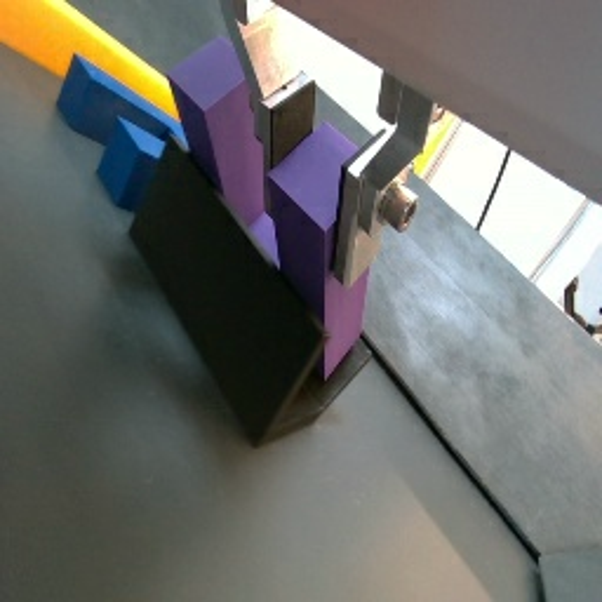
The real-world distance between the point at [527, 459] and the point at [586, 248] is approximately 98.0 cm.
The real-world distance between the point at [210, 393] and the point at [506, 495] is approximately 28.3 cm.
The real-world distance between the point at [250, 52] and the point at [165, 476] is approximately 10.5 cm.
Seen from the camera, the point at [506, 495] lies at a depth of 31.3 cm.
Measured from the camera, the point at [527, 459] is 32.7 cm away.
